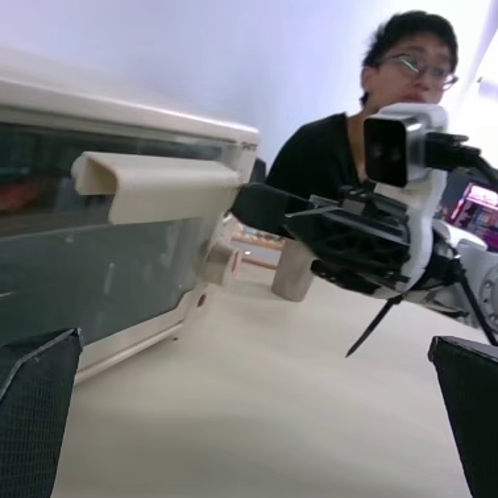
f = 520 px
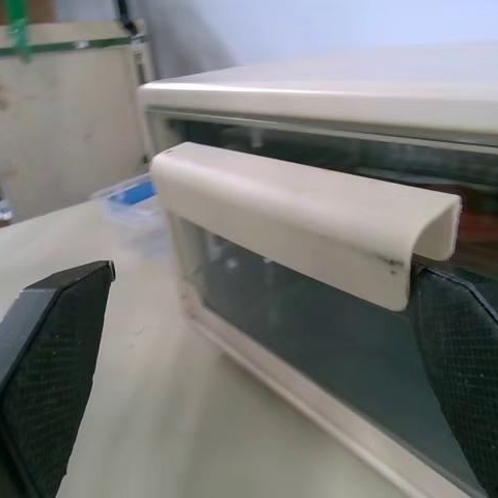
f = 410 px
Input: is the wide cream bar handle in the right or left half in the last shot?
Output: right
